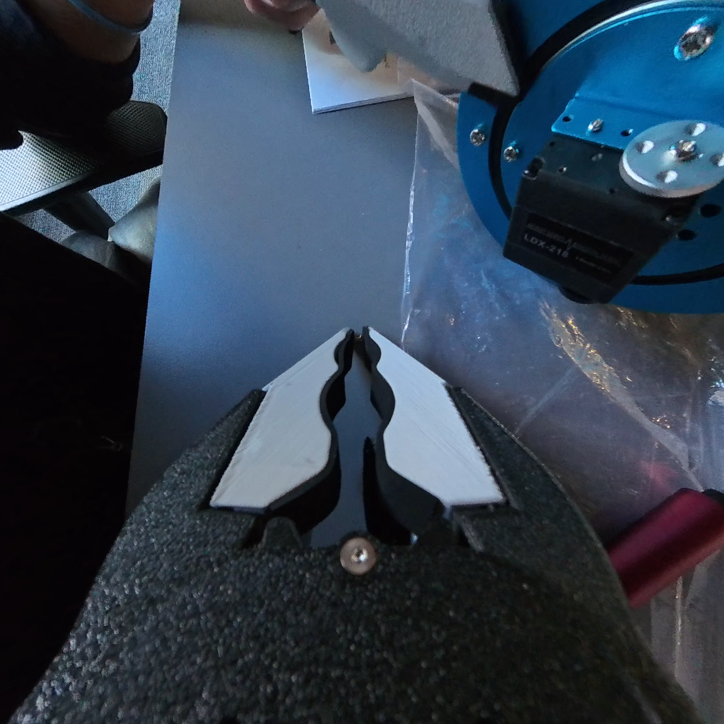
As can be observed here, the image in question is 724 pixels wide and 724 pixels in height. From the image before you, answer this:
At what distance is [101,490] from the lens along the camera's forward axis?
22.2cm

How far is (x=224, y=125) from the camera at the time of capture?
6.93 inches

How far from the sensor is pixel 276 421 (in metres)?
0.08

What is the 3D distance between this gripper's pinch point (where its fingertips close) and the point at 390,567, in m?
0.11

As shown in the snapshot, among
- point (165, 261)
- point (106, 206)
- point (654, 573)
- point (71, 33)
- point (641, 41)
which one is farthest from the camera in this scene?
point (106, 206)

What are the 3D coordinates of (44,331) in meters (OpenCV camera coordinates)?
(-0.214, -0.020, 0.204)

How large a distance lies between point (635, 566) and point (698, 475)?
0.180 feet

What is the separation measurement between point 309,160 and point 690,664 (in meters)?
0.29

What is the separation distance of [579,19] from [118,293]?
0.33 metres

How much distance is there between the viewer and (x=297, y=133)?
0.17 metres

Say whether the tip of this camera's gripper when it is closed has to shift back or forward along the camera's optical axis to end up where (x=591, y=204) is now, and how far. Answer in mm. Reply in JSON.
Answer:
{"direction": "back", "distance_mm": 72}

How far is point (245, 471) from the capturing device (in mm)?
70

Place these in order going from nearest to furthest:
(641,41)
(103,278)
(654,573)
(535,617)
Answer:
1. (535,617)
2. (641,41)
3. (654,573)
4. (103,278)

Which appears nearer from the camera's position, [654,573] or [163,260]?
[654,573]

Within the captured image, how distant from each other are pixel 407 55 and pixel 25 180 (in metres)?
0.43

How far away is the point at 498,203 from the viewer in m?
0.13

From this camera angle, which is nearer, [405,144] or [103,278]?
[405,144]

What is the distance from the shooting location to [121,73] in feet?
0.76

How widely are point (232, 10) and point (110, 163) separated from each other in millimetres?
214

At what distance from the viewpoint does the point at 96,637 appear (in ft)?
0.15

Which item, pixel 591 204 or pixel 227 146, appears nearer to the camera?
pixel 591 204

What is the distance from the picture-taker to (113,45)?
20.9 cm

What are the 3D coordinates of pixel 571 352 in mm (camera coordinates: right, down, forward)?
(101, -5, 147)

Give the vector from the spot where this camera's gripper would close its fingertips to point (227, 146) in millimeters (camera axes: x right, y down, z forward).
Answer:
(-76, -109, 22)

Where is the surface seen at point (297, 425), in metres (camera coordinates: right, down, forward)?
(-0.018, 0.017, 0.082)

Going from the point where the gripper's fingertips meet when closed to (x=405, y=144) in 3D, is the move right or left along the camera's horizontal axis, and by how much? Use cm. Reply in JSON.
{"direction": "right", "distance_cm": 2.5}

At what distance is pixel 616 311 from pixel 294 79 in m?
0.22
